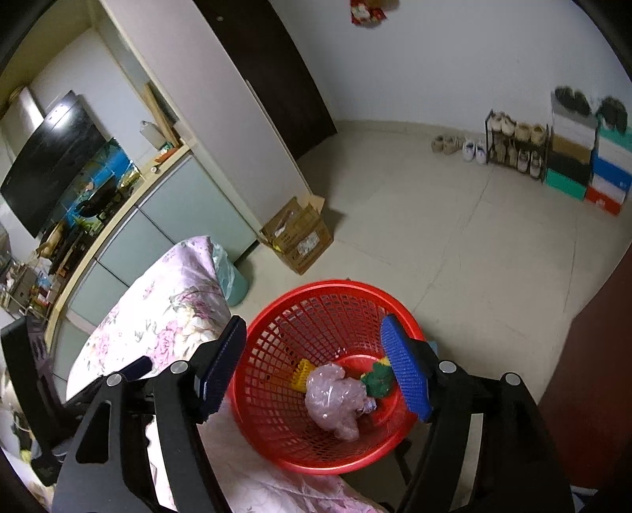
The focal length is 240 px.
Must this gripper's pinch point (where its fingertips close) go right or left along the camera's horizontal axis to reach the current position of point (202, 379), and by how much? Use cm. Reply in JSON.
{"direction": "left", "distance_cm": 4.0}

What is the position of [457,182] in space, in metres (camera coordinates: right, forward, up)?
(0.808, 1.152, 0.435)

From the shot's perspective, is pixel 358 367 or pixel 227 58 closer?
pixel 358 367

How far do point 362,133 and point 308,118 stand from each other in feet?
1.688

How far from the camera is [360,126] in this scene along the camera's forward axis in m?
1.988

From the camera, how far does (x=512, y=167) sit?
3.341ft

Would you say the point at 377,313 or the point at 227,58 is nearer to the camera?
the point at 377,313

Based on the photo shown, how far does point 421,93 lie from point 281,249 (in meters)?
1.475

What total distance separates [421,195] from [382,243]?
39.0cm

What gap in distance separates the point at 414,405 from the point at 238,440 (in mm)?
196

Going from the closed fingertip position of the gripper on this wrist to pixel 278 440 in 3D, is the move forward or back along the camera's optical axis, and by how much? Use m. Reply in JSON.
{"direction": "forward", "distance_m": 0.068}

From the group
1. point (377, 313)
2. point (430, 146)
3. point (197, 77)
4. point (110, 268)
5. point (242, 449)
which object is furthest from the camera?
point (430, 146)

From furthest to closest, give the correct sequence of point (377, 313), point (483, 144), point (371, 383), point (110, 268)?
point (483, 144)
point (110, 268)
point (371, 383)
point (377, 313)

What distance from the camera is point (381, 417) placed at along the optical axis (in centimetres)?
29.2

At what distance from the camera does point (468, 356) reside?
2.175ft

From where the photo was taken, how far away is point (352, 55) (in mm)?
1366

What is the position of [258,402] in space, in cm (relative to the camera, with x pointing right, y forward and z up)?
(-6.3, 23.7, -16.3)

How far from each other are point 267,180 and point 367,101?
1340mm

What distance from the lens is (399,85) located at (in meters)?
1.370

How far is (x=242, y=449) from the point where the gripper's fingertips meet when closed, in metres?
0.167

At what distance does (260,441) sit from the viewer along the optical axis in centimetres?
18.1

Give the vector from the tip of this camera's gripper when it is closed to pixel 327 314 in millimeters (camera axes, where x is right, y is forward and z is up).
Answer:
(15, 171, -33)

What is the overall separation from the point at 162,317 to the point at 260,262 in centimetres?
106.9

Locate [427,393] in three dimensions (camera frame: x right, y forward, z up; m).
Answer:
(0.039, 0.068, -0.046)

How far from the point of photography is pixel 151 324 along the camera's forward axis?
34.4 centimetres

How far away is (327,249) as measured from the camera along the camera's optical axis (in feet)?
4.102

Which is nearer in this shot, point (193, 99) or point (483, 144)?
point (193, 99)
